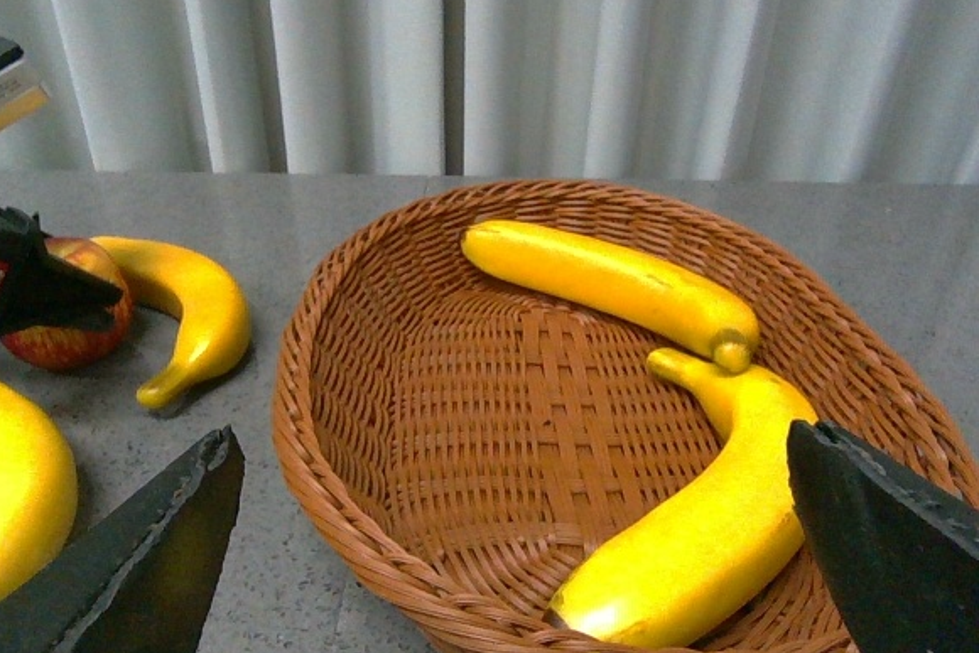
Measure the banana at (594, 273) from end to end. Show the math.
Physical size ~ 17.6 cm
Edge pixels: (473, 224), (759, 340)
Size in pixels = sqrt((759 - 473)**2 + (340 - 224)**2) = 309 px
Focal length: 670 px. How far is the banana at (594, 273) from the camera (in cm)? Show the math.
Depth = focal length * physical size / size in pixels = 670 * 17.6 / 309 = 38.2 cm
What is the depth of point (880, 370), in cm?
28.6
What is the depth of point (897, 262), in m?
0.492
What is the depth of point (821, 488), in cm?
9.1
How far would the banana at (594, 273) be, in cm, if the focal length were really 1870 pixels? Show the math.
Depth = focal length * physical size / size in pixels = 1870 * 17.6 / 309 = 106.5 cm
